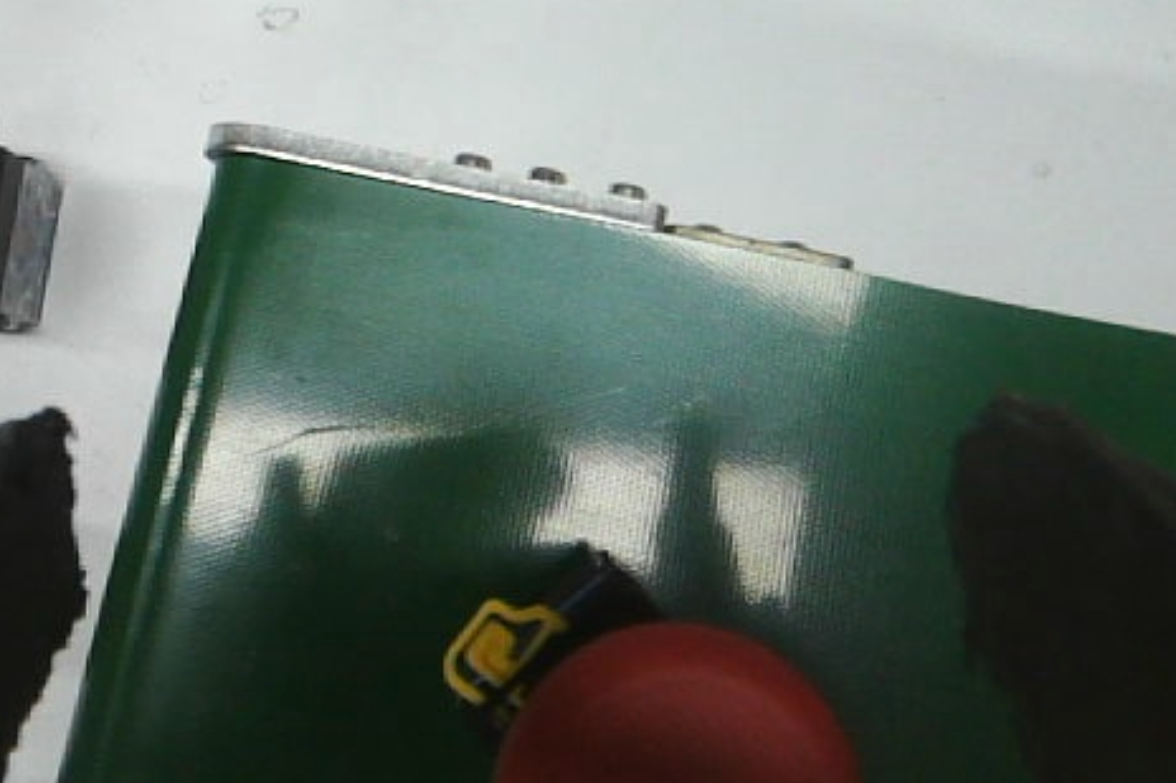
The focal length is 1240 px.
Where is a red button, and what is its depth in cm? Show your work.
Location: (677, 763)
Endpoints: (503, 747), (850, 747)
Size in pixels = 850 - 503 = 347 px
Physical size ≈ 4.1 cm
Distance = focal length × physical size / size in pixels = 1240 × 4.1 / 347 = 14.7 cm
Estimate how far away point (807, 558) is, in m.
0.200
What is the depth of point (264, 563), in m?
0.197
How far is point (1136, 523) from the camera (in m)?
0.081
